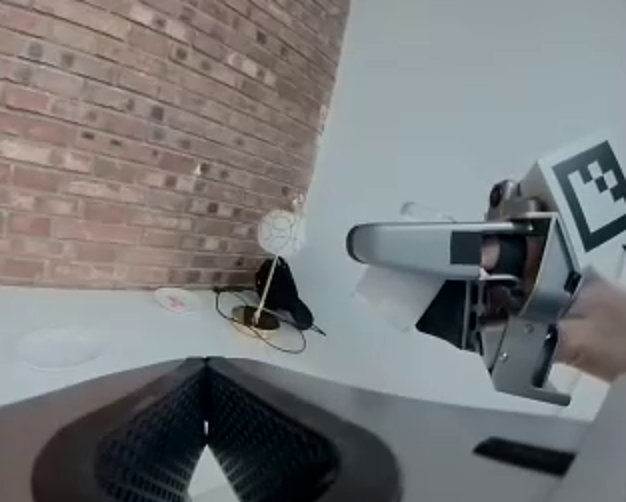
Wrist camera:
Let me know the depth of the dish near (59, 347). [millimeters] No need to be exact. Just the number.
429
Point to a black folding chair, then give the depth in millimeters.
Black folding chair not found
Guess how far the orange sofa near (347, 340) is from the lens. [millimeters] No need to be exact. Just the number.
Can't see any orange sofa
